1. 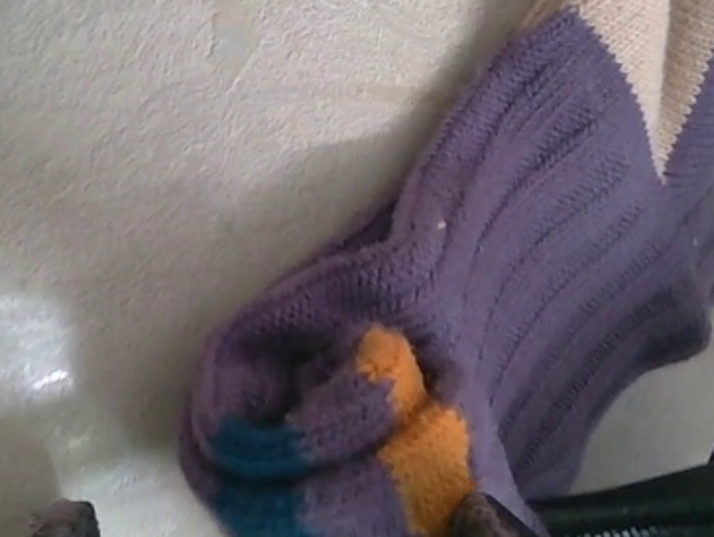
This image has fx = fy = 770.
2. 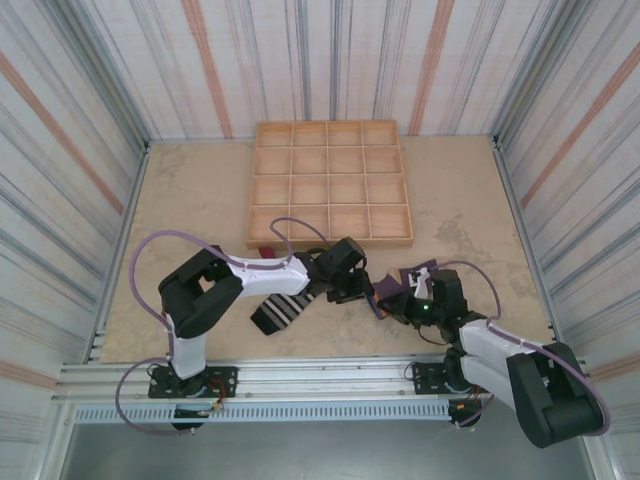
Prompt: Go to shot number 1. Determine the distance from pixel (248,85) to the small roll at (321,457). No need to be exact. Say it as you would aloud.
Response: Five centimetres

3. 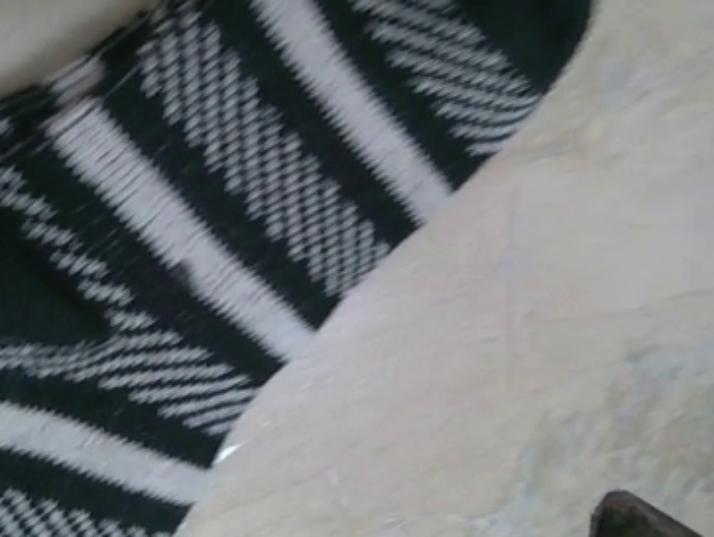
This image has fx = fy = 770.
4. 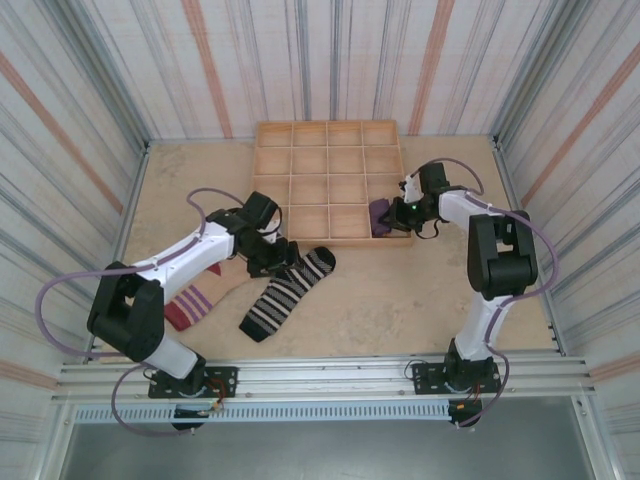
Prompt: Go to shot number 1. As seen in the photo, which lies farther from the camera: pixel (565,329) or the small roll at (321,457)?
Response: Pixel (565,329)

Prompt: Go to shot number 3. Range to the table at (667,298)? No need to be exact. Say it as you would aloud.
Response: Twenty-seven centimetres

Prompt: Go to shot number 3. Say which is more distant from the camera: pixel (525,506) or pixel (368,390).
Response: Pixel (525,506)

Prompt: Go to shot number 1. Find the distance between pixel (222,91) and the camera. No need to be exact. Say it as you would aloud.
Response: Ten centimetres

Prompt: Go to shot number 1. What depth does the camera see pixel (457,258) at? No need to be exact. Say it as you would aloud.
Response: Eleven centimetres

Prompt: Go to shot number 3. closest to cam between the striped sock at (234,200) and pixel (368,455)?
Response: The striped sock at (234,200)

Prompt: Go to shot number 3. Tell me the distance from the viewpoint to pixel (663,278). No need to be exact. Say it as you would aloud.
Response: Twenty-seven centimetres

